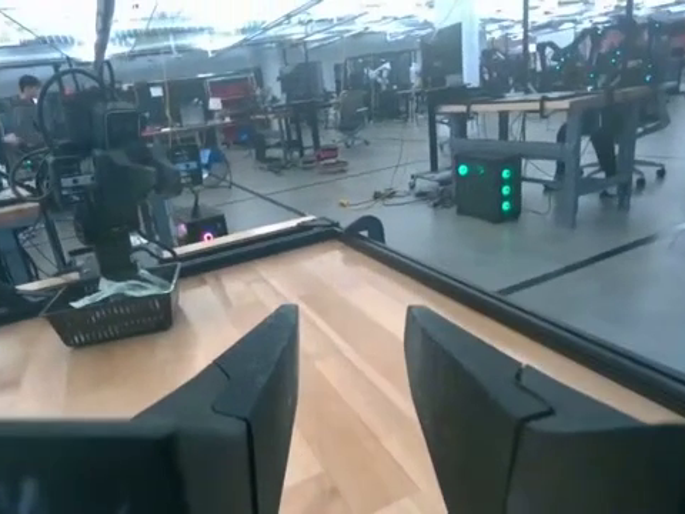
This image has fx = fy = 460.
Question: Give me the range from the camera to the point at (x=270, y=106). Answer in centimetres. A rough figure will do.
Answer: 471 centimetres

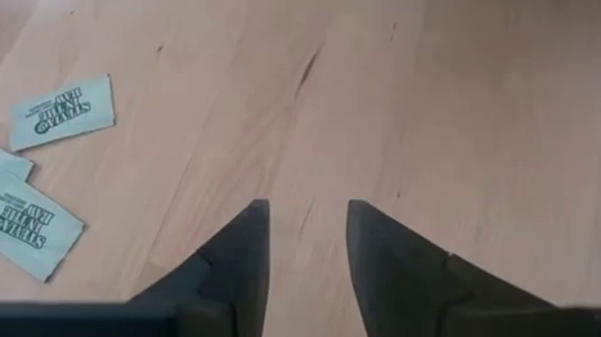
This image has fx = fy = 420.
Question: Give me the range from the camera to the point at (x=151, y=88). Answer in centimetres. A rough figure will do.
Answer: 23 centimetres

